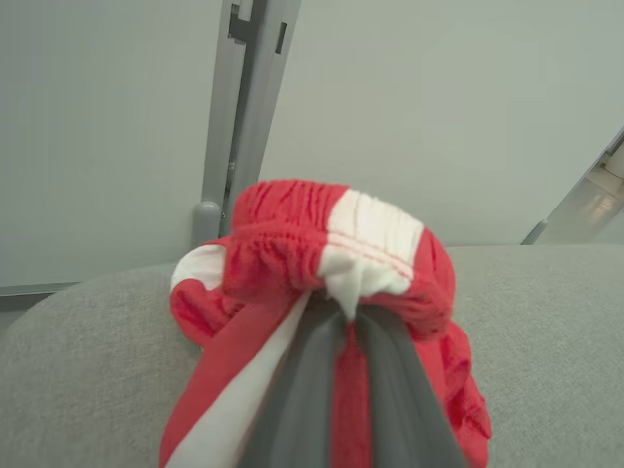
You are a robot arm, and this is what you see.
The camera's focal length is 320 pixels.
The estimated depth of the grey upright post at x=242, y=97 from the camera is 427 millimetres.
Seen from the camera, the seat at x=573, y=338 lies further off than pixel x=561, y=451 by about 93 millimetres.
A straight line from the seat at x=573, y=338 to the grey upright post at x=242, y=97 would be 465 millimetres long.
Pixel x=180, y=67 is at a depth of 378 millimetres.
